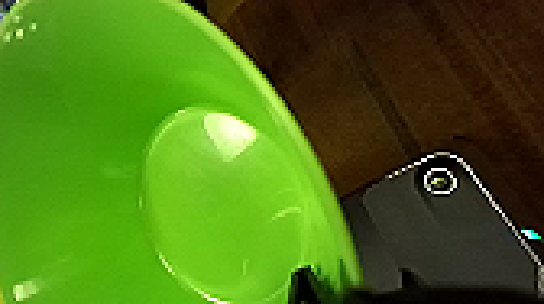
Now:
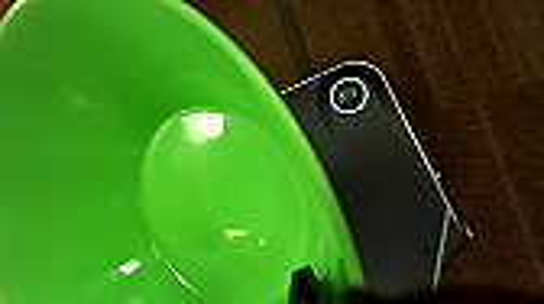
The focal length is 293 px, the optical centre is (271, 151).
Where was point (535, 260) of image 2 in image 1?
out of view
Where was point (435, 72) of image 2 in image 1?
[539, 132]
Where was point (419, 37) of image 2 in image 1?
[514, 103]
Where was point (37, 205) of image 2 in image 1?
out of view
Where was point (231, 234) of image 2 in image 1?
out of view
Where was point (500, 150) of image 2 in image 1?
out of view
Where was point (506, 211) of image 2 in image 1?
out of view
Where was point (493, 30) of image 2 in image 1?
out of view
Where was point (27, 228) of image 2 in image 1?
out of view
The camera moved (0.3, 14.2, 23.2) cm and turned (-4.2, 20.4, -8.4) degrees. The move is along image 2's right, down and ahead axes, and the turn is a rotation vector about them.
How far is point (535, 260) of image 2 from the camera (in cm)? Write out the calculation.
In image 1: out of view, so can't triangulate
Estimated depth ~ 59.9 cm
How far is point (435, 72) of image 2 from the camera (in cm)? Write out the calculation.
In image 1: (539, 132)
Lens distortion: small
Without the rotation = (539, 132) rotated by (4.2, -20.4, 8.4) degrees = (392, 141)
Shift in y = 141 - 72 = 69 px
Pixels from centre = 141 - 151 = -10 px
Depth = (focal length * move down - pixels from centre * move ahead) / shift = (293 * 14.2 - (-10) * 23.2) / 69 = (4160.6 - (-232)) / 69 = 4392.6 / 69 = 63.7 cm
